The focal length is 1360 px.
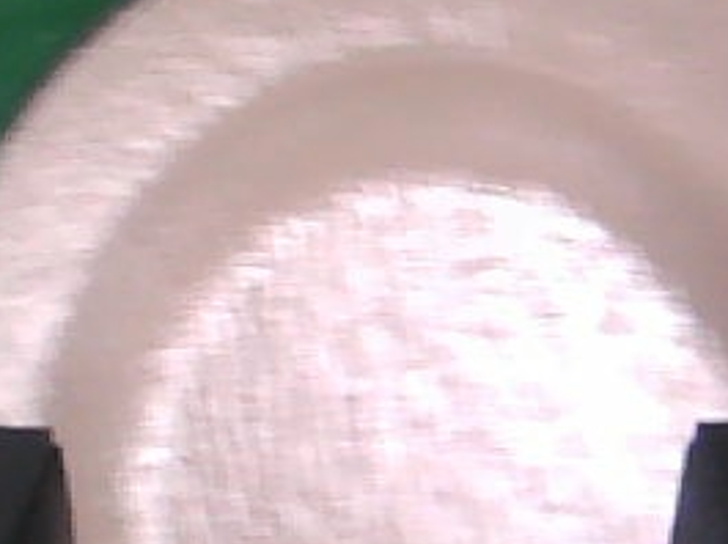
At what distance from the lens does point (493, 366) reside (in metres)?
0.227

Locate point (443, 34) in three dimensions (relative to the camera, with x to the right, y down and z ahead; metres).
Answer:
(0.013, -0.039, 0.223)

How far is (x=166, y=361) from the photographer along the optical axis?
26.0 cm

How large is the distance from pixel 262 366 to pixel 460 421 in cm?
4.2

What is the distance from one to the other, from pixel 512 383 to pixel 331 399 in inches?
1.44

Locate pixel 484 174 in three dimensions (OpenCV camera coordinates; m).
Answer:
(0.020, -0.016, 0.227)

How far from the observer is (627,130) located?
20.8 centimetres

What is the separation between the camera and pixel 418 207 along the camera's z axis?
23.5 cm

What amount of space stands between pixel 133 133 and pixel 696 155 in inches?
4.26

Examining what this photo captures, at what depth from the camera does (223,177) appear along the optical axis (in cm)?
25.1

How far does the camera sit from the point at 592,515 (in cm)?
21.5

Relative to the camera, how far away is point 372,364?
0.240m

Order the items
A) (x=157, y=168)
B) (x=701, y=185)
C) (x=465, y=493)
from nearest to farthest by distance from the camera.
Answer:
(x=701, y=185), (x=465, y=493), (x=157, y=168)

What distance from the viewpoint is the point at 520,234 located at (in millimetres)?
224

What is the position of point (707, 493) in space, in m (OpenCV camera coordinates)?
(0.025, 0.016, 0.100)

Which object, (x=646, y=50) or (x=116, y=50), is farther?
(x=116, y=50)

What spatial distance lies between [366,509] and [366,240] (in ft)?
0.153

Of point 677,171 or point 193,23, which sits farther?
point 193,23

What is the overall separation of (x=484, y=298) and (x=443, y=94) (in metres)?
0.035

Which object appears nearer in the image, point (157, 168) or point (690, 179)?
point (690, 179)

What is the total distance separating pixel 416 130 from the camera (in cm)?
23.2

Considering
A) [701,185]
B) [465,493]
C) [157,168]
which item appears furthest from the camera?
[157,168]
